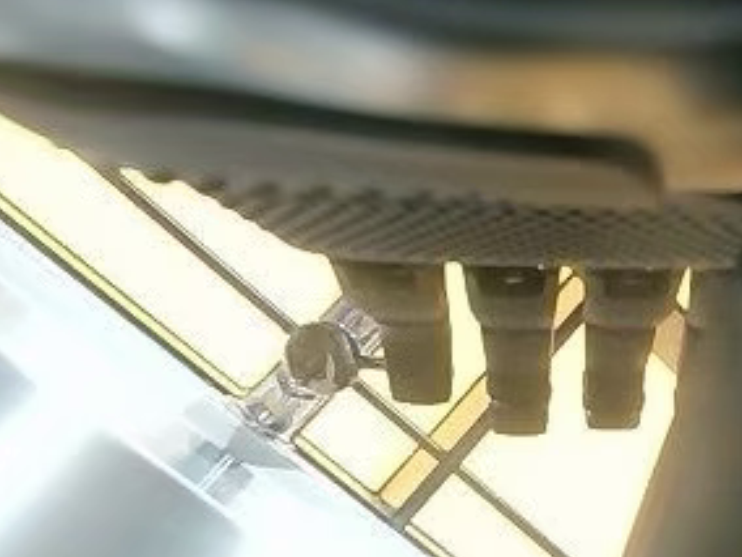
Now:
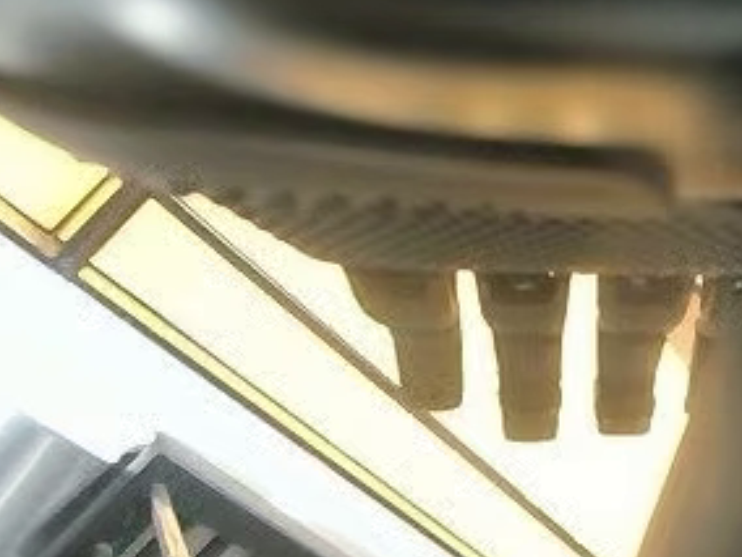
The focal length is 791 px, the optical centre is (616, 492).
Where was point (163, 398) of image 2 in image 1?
out of view
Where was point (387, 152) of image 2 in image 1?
on the gripper
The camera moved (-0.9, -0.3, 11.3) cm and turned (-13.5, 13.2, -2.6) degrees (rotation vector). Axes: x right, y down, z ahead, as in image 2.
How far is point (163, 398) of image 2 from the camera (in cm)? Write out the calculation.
Match in image 1: out of view, so can't triangulate
Estimated depth ~ 35.3 cm
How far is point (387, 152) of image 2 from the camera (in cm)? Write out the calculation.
Match in image 1: it moves with the camera, so can't triangulate
Estimated depth ~ 5.8 cm
